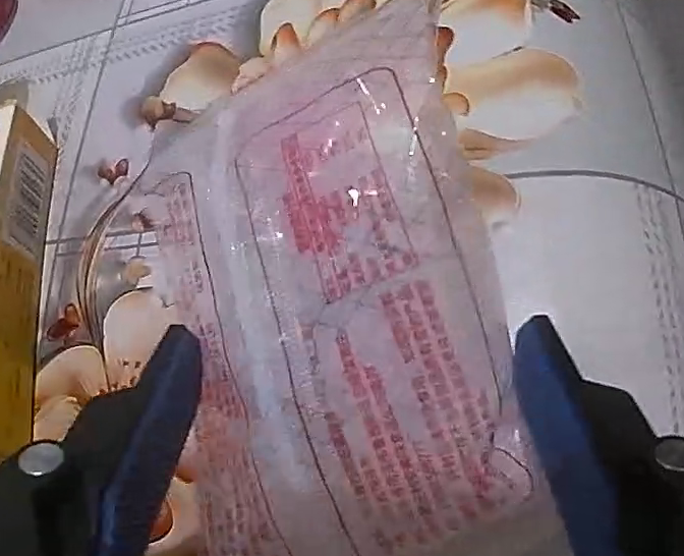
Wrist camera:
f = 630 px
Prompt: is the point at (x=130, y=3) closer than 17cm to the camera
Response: no

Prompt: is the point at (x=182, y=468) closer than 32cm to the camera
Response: yes

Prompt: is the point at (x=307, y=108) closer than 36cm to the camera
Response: yes

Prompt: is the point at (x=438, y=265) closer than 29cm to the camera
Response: yes

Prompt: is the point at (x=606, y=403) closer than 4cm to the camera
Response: no

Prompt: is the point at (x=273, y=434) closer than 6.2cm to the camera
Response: no

